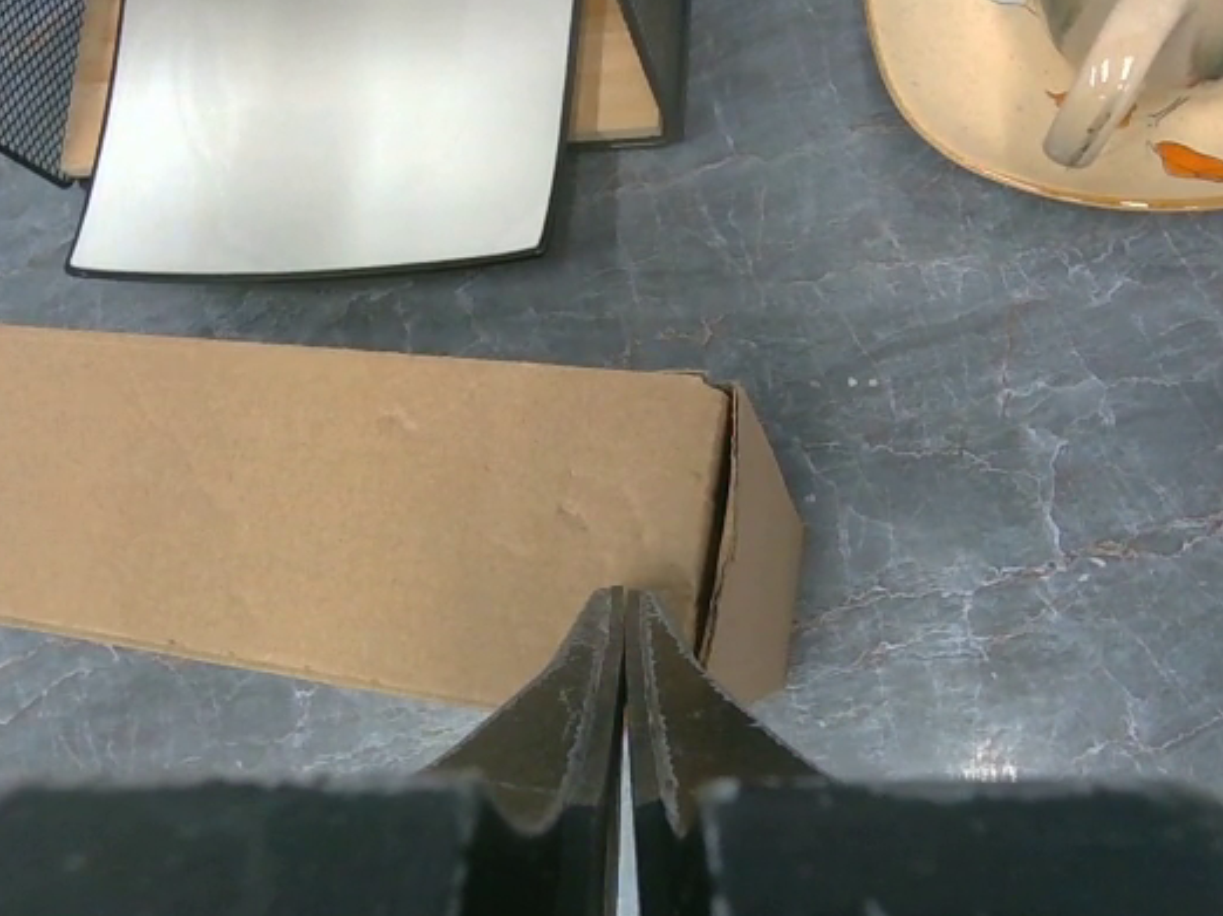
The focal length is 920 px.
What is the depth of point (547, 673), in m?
0.11
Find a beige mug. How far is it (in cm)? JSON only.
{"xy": [1153, 3], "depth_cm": 24.2}
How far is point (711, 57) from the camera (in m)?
0.36
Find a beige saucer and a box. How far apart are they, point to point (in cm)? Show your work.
Beige saucer: at (978, 78), depth ~ 32.5 cm
Box: at (399, 523), depth ~ 16.4 cm
Offset in the image plane ~ 22.4 cm
Depth offset = 32.5 - 16.4 = 16.1 cm
Total distance = sqrt(offset in the image plane**2 + depth offset**2) = sqrt(22.4**2 + 16.1**2) = 27.6 cm
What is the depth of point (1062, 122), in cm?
25.9
